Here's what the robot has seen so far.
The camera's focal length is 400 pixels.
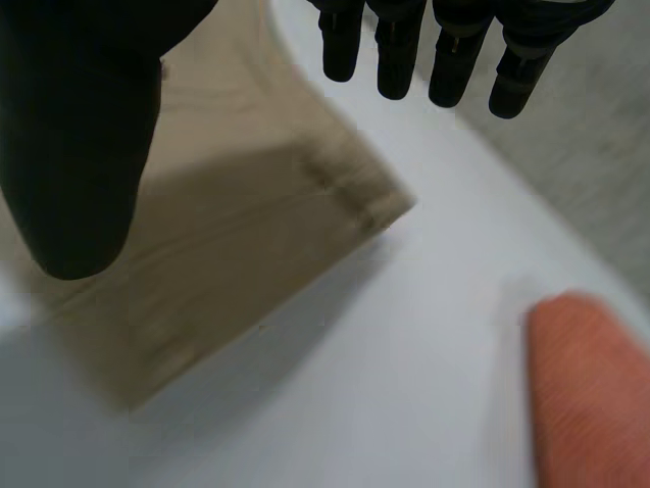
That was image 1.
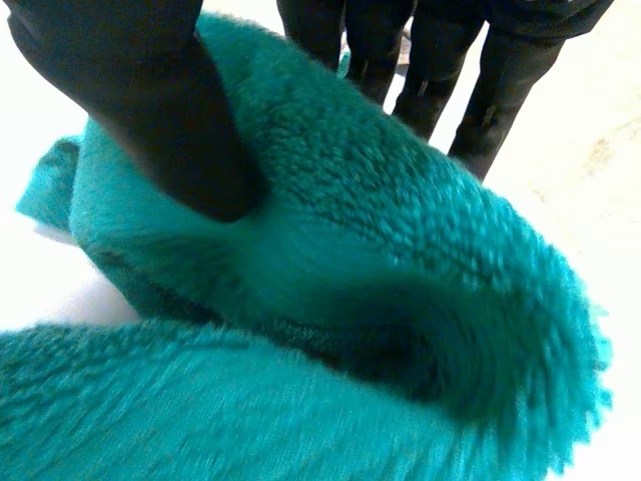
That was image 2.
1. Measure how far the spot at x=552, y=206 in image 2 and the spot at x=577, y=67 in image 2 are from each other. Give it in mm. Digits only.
220
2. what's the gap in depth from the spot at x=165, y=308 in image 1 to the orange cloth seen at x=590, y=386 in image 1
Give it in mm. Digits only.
85
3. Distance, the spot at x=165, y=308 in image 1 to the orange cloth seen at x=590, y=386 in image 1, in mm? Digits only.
248
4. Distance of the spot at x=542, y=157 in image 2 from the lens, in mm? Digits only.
653
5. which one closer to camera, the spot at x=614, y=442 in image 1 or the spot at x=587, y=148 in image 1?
spot at x=614, y=442 in image 1
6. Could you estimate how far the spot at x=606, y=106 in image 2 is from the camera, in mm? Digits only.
590
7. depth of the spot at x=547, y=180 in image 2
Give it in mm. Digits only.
649
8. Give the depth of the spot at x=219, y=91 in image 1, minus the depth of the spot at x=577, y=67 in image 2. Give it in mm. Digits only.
-344
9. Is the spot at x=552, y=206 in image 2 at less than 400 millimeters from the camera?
no
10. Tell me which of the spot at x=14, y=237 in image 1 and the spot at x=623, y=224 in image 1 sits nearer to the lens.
spot at x=14, y=237 in image 1
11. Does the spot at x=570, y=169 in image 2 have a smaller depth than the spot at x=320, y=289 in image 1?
no
